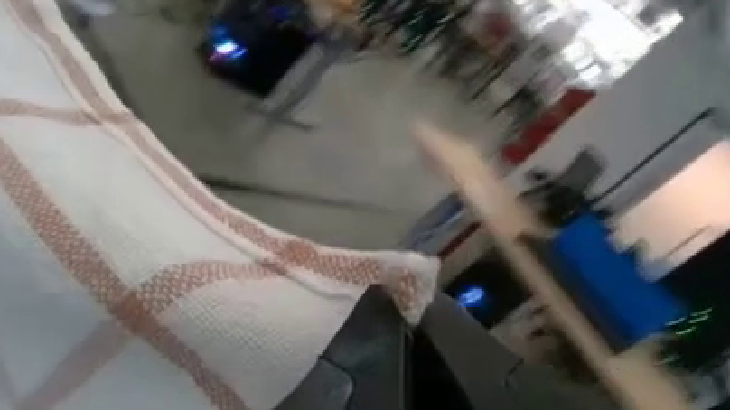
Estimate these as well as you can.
Input: Quick one: depth of the surface at (566, 194)?
Output: 3.43 metres
Input: How far off is the surface at (685, 201) from whoever took this picture?
Output: 3.65 metres
Input: Tell me the distance between the camera and the surface at (542, 248).
Output: 2.55 metres
Input: Tell me whether the surface at (360, 170) is closer to the camera than the surface at (100, 24).
Output: no
Input: how far is it the surface at (391, 11) to the surface at (100, 24)
Output: 1.86 metres
Input: Camera-to-surface at (391, 11) range?
Output: 3.93 metres
Input: Let me know whether the surface at (723, 2) is farther from the camera than 1.5 metres.
Output: yes
